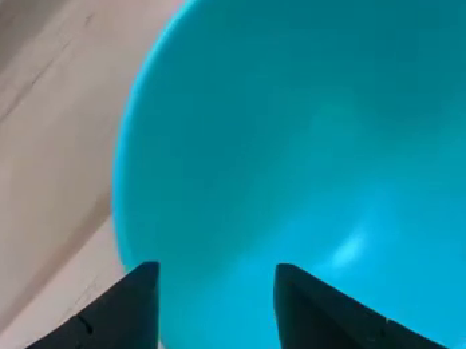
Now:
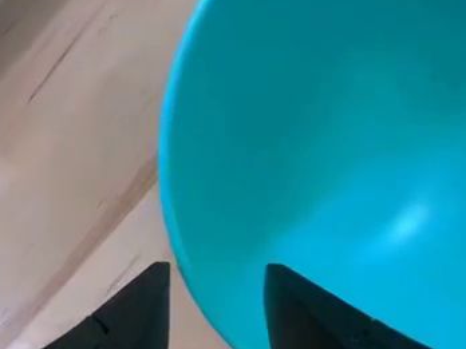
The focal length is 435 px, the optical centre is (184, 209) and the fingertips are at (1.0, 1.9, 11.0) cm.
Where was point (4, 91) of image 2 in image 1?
out of view
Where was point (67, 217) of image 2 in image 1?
[26, 245]
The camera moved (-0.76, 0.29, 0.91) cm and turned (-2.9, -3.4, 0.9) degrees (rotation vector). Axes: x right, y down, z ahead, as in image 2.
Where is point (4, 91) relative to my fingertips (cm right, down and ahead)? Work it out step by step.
In image 1: out of view, so can't triangulate
Estimated depth: about 16.2 cm
Right of the camera = (x - centre x) * depth / focal length = (4 - 184) * 16.2 / 435 = -6.7 cm
Down from the camera = (y - centre y) * depth / focal length = (91 - 209) * 16.2 / 435 = -4.4 cm
Offset = (right, down, depth) - fingertips = (-6.7, -4.4, 16.2) - (1.0, 1.9, 11.0) = (-7.7, -6.3, 5.2) cm
Between the fingers? no
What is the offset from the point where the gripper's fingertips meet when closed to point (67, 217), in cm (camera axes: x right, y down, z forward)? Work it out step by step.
In image 1: (26, 245)
Lens distortion: small
With the camera's turn undone = (26, 245) rotated by (2.9, 3.4, -0.9) degrees = (55, 225)
Shift in x = 55 - 67 = -12 px
Pixels from centre = 55 - 184 = -129 px
Depth = (focal length * move right - pixels from centre * move ahead) / shift = (435 * (-0.76) - (-129) * 0.91) / (-12) = (-330.6 - (-117.39)) / (-12) = -213.21 / (-12) = 17.8 cm
Right of the camera = (x - centre x) * depth / focal length = (67 - 184) * 17.8 / 435 = -4.8 cm
Down from the camera = (y - centre y) * depth / focal length = (217 - 209) * 17.8 / 435 = 0.3 cm
Offset = (right, down, depth) - fingertips = (-4.8, 0.3, 17.8) - (1.0, 1.9, 11.0) = (-5.8, -1.6, 6.8) cm
Between the fingers? no
